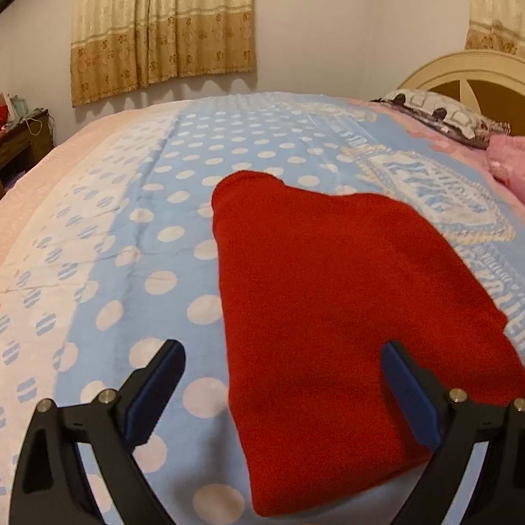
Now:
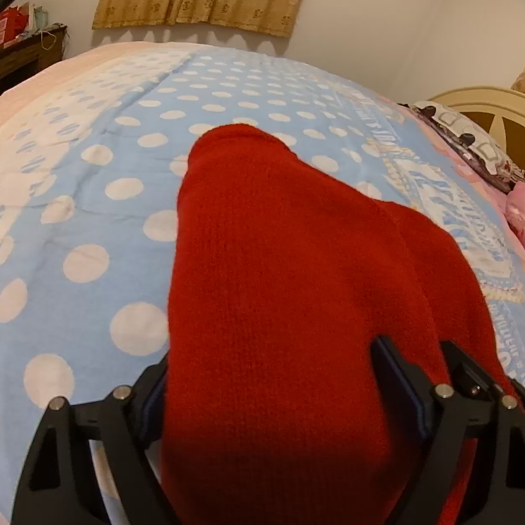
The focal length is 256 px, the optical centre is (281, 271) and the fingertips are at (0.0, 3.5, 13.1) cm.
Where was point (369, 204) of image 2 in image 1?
[343, 204]
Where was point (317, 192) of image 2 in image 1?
[304, 207]
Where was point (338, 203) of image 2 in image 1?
[322, 210]
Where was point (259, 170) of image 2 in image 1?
[259, 201]
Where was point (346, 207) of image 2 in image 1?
[328, 212]
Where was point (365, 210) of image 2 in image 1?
[341, 210]
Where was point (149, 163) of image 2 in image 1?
[183, 214]
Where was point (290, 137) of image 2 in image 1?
[278, 168]
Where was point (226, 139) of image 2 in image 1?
[232, 185]
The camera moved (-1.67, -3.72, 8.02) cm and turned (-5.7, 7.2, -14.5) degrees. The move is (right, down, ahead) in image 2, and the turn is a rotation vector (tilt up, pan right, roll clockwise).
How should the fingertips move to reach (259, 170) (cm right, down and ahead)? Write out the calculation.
Same point in image 1: (259, 201)
Lens distortion: too large to triangulate
Estimated depth ~ 12.5 cm
Right of the camera ~ -1.2 cm
Down from the camera ~ -5.3 cm
From the fingertips = (right, down, depth) - fingertips = (-1.2, -5.3, 12.5) - (0.0, 3.5, 13.1) = (-1.2, -8.8, -0.6) cm
Between the fingers? no
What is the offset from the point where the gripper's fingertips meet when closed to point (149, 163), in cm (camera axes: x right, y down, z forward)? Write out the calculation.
Same point in image 1: (183, 214)
Lens distortion: too large to triangulate
Estimated depth ~ 18.5 cm
Right of the camera ~ -11.4 cm
Down from the camera ~ -9.3 cm
From the fingertips = (right, down, depth) - fingertips = (-11.4, -9.3, 18.5) - (0.0, 3.5, 13.1) = (-11.4, -12.8, 5.4) cm
Between the fingers? no
